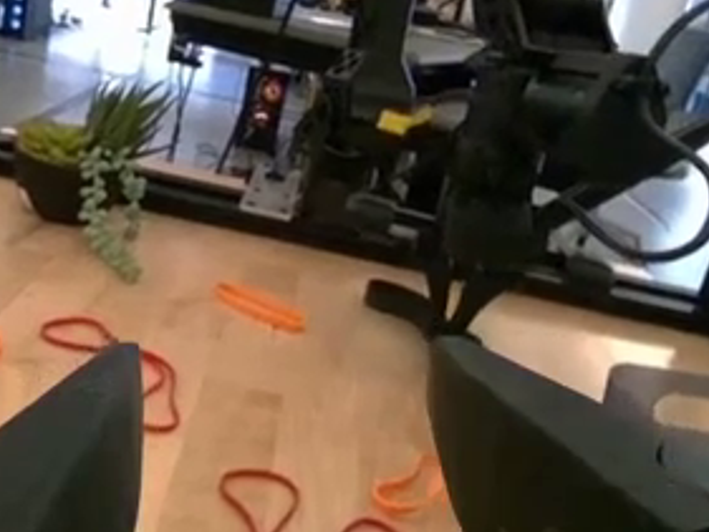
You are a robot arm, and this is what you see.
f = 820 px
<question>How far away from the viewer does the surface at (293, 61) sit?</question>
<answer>128.3 cm.</answer>
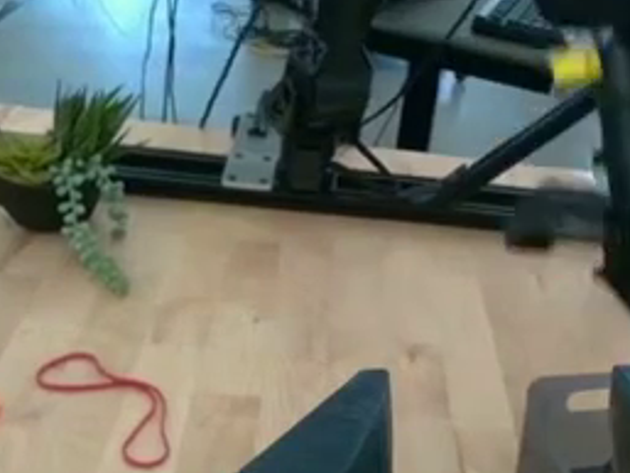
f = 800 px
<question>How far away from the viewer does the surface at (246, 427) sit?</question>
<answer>55.2 cm.</answer>
